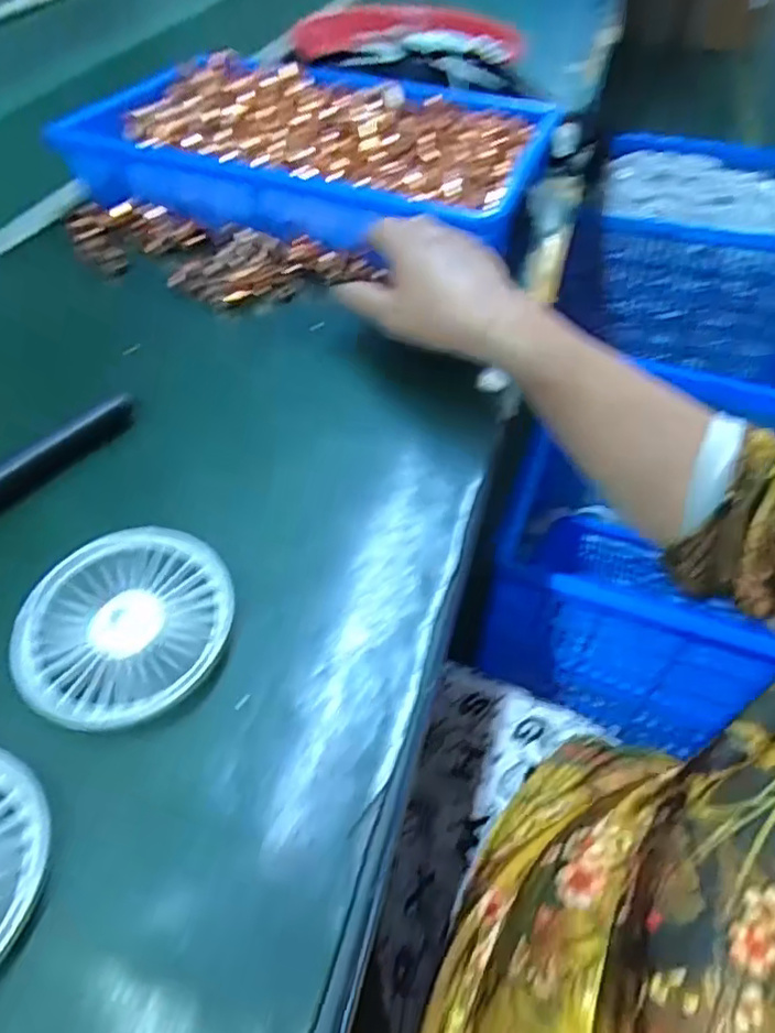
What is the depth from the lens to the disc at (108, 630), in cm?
29.4
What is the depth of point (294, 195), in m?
0.517
